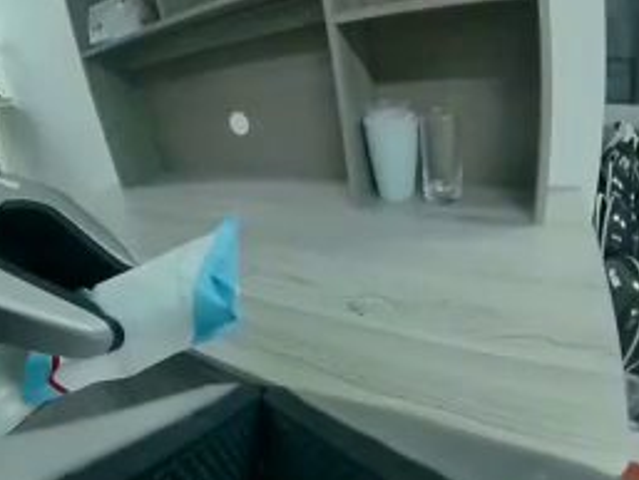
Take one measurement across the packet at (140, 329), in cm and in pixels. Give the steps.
Real span ≈ 4.4 cm
Endpoints: (115, 279), (157, 361)
Apparent span = sqrt((157 - 115)^2 + (361 - 279)^2) = 92 px
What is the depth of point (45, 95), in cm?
122.2
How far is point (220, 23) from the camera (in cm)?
69.4
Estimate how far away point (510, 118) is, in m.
0.50
